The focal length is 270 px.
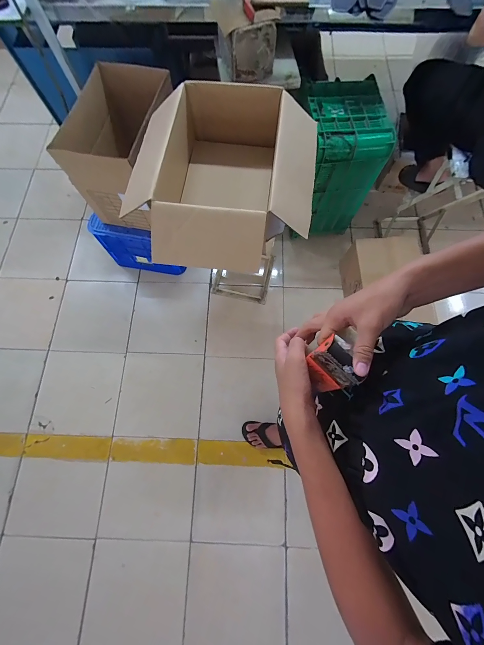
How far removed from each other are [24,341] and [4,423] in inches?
16.16

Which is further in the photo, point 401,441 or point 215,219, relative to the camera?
point 215,219

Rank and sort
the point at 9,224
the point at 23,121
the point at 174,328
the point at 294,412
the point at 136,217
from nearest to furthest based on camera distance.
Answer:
1. the point at 294,412
2. the point at 136,217
3. the point at 174,328
4. the point at 9,224
5. the point at 23,121

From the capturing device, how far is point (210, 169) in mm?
933

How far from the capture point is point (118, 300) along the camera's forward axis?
142.5cm

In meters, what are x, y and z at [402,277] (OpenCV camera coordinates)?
(0.188, -0.053, 0.312)

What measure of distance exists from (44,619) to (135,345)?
1.071m

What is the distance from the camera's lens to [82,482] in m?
1.216

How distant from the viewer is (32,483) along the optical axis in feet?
3.794

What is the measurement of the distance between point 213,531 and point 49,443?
0.823m

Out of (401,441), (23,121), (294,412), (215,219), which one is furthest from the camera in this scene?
(23,121)

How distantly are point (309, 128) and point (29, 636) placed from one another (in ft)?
6.601

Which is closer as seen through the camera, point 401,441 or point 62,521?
point 401,441

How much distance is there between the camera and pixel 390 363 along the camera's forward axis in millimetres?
334

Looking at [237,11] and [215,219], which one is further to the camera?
[237,11]

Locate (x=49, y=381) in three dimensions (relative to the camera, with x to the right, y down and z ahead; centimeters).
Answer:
(-94.1, 28.9, 130.6)

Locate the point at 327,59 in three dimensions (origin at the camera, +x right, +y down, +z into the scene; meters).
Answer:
(0.648, -1.989, 2.011)

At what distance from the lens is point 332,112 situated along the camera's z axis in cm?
103.9

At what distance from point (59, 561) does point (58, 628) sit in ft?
0.676

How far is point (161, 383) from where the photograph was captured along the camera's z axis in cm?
130.8

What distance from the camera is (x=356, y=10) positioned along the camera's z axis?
2.860ft

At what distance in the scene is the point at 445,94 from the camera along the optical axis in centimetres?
111.8

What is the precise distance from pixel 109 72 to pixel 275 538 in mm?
1957
